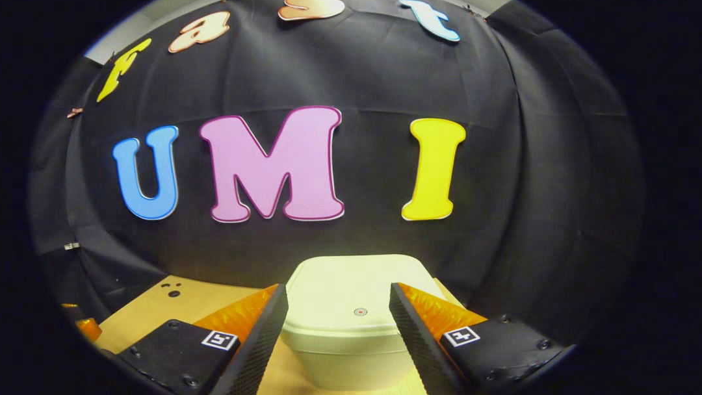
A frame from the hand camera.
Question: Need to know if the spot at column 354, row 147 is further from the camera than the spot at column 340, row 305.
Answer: yes

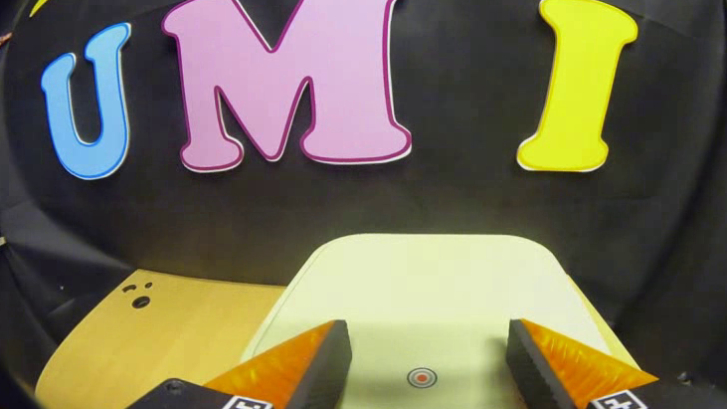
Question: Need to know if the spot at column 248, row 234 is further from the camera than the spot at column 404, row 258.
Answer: yes

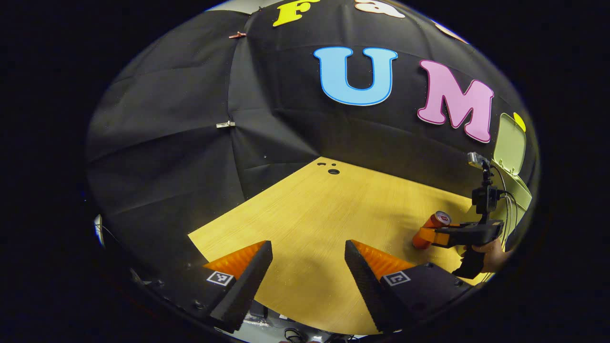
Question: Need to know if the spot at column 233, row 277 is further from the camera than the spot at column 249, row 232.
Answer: no

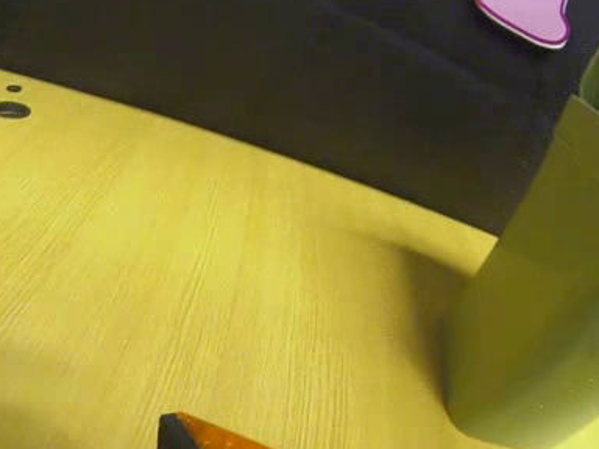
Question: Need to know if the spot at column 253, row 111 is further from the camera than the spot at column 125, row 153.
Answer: yes

